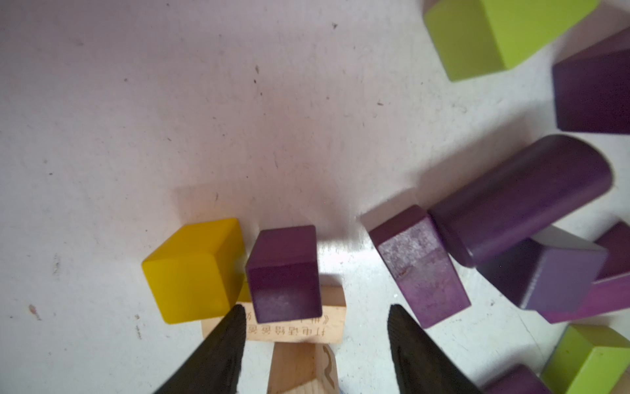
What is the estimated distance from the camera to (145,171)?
0.10 metres

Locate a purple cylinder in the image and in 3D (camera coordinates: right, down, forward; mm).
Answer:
(522,194), at (81, 0, 86)

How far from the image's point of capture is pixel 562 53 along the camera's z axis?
94 mm

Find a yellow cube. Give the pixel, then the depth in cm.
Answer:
[194, 269], 8.5 cm

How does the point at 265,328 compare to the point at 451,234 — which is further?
the point at 265,328

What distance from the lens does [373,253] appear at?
4.73 inches

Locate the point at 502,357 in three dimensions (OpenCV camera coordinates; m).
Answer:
(0.125, 0.102, 0.147)

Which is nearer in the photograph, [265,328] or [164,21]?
[164,21]

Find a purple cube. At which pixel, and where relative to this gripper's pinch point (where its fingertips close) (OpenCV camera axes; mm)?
(283, 273), offset (-13, -21, -7)

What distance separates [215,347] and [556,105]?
16.6 cm

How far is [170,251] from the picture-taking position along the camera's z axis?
90 millimetres

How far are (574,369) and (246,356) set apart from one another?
202mm

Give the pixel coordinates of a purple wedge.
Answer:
[419,266]

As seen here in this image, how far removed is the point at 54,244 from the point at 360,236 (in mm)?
158

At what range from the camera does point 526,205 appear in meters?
0.09

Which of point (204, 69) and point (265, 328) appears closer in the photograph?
point (204, 69)

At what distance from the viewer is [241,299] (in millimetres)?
110

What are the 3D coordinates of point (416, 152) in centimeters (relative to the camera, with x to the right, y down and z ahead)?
(4.8, -1.8, 10.5)

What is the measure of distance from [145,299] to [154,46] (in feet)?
0.40

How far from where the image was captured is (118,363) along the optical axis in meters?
0.14

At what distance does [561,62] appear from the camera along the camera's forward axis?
93mm
